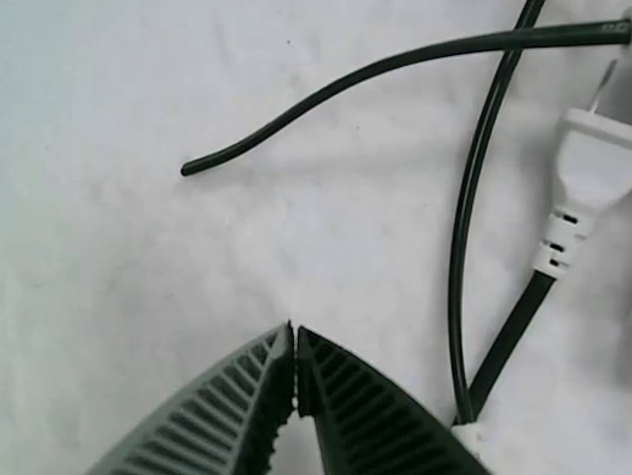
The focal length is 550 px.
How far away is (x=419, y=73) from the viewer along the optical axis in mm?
161

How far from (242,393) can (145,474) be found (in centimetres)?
2.3

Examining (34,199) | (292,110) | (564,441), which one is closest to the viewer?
(564,441)

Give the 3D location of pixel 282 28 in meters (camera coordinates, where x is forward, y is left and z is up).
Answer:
(0.179, 0.011, 0.067)

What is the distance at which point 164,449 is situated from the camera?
0.309 feet

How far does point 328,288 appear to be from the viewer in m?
0.167

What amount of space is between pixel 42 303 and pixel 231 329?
0.288ft

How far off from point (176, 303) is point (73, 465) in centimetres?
7.4

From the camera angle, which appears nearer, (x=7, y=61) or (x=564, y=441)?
(x=564, y=441)

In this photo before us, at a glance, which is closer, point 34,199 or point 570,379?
point 570,379

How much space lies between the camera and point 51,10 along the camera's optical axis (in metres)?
0.227

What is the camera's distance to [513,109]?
0.150 m

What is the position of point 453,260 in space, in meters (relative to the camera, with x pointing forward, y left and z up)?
(0.150, -0.038, -0.006)

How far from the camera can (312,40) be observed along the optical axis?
0.174 metres

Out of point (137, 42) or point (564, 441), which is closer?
point (564, 441)

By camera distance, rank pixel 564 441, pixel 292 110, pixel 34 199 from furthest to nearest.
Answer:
pixel 34 199
pixel 292 110
pixel 564 441

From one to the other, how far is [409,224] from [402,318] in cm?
2.7

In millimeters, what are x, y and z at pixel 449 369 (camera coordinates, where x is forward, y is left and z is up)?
(151, -37, -36)

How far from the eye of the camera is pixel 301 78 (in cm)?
17.5

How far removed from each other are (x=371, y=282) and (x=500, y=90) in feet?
0.212

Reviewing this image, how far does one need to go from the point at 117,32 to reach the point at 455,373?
171 millimetres

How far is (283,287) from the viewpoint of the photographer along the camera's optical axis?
0.172 m

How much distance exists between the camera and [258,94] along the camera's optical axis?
18.1cm
